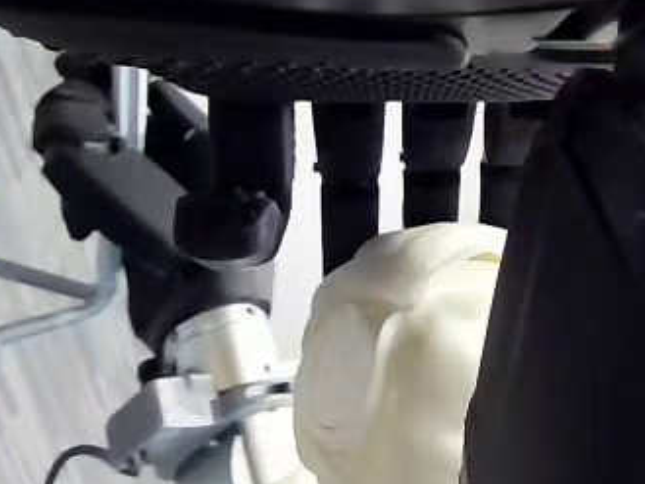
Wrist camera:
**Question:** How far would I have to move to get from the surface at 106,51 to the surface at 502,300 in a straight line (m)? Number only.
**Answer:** 0.054

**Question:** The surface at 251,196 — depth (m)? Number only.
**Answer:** 0.137

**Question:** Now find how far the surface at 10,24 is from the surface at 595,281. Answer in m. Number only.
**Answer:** 0.064

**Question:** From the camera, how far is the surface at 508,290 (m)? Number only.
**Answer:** 0.061

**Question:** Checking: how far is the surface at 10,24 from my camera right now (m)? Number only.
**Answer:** 0.065

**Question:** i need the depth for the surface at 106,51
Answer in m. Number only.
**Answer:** 0.070

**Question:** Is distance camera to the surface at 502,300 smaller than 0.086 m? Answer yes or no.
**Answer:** Yes

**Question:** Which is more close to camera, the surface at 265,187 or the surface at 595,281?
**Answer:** surface at 595,281

